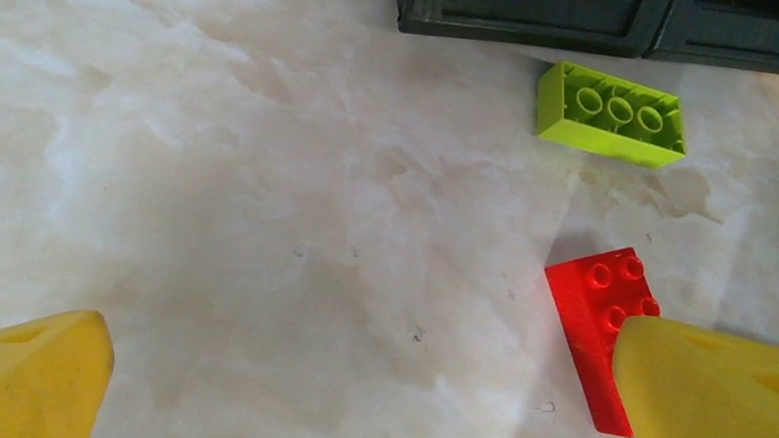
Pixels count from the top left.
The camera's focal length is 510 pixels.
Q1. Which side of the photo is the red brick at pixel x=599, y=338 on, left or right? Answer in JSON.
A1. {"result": "right"}

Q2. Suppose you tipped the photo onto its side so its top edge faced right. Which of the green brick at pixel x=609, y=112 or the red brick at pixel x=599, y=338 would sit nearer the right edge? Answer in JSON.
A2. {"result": "the green brick"}

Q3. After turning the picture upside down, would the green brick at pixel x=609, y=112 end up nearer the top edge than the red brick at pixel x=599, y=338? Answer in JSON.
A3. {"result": "no"}

